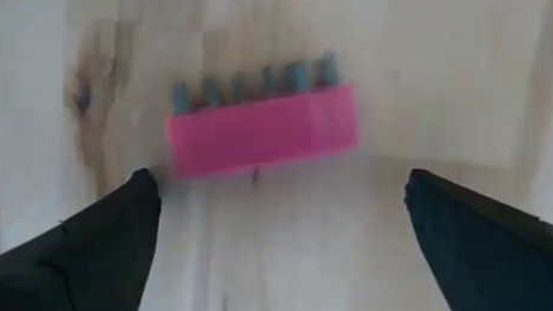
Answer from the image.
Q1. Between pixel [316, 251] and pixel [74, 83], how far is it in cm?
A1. 8.8 centimeters.

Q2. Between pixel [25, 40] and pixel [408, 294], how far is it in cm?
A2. 14.1 centimeters.

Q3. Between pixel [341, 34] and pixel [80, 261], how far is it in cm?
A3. 8.9 centimeters.

